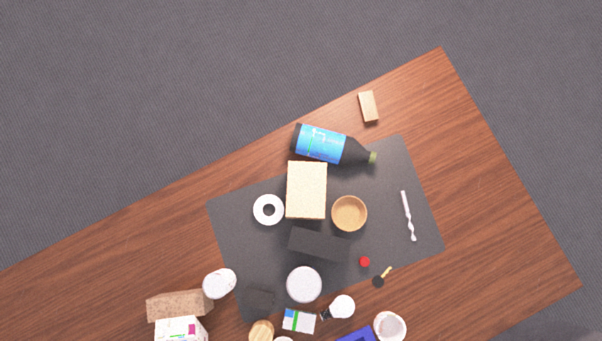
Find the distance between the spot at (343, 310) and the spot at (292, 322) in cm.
12 centimeters
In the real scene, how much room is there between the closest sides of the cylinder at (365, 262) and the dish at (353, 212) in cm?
6 centimeters
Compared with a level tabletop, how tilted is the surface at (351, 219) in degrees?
1 deg
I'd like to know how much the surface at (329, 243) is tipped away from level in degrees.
0 deg
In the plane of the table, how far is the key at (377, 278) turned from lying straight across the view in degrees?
47 deg
